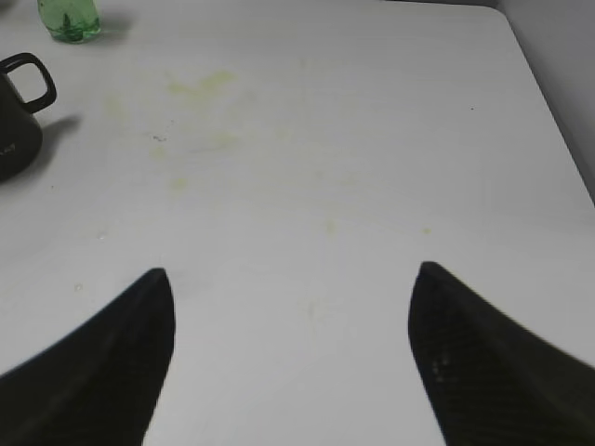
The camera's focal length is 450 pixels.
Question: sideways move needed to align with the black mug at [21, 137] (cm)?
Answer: Left by 22.7 cm

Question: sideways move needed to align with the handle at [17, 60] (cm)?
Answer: Left by 22.7 cm

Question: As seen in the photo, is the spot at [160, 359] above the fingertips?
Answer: No

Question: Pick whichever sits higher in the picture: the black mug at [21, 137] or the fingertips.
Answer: The black mug at [21, 137]

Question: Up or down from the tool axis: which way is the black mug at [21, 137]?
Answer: Down

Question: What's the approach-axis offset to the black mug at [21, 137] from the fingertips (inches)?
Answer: 11.3 in

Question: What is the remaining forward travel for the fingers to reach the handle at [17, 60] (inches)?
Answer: 12.1 in

